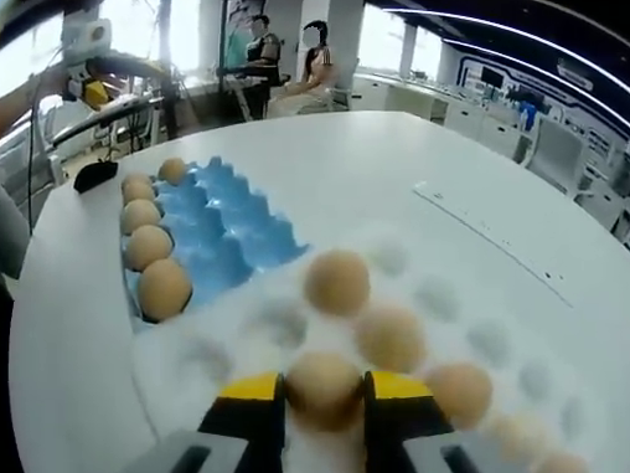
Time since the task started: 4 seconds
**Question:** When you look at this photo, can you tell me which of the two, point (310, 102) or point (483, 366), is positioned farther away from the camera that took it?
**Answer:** point (310, 102)

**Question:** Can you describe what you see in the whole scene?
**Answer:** My gripper is holding a brown egg over a white tray that has several more eggs in it, and beside it is a blue tray with a few eggs along one side. Both trays sit on a white table in a bright room. Two people are sitting in the background, with chairs, counters and windows around the room.

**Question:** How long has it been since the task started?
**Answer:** 4 seconds.

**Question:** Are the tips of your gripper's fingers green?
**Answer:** No, they're yellow.

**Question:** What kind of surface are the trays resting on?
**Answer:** A white tabletop.

